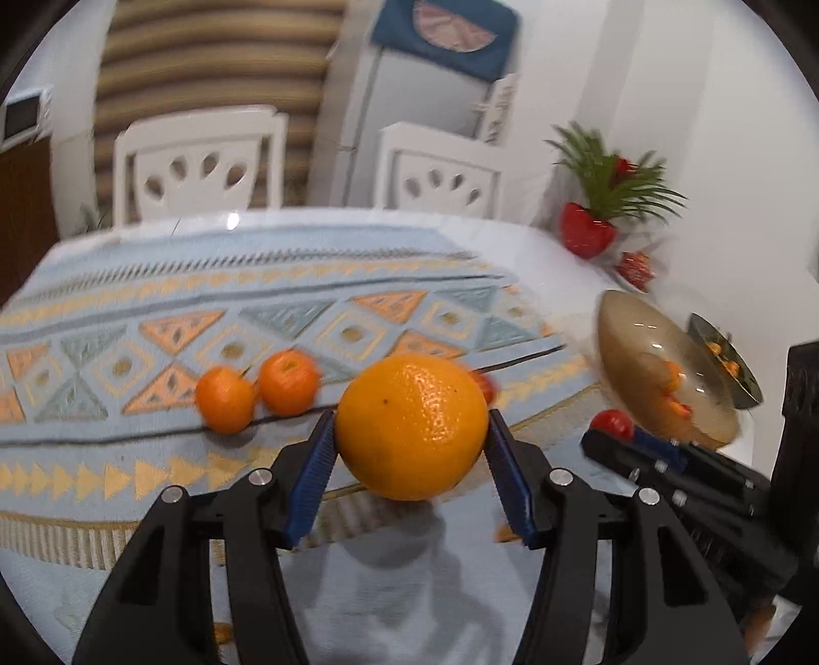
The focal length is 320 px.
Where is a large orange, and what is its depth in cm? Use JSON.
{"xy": [413, 416], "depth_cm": 9.5}
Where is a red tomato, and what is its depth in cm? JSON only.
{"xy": [612, 421], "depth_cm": 15.5}
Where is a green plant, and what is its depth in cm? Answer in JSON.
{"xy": [638, 195], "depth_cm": 55.5}
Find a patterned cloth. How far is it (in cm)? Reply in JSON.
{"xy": [251, 303], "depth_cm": 25.9}
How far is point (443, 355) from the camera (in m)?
0.277
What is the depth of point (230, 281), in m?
0.270
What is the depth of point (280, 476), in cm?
7.4
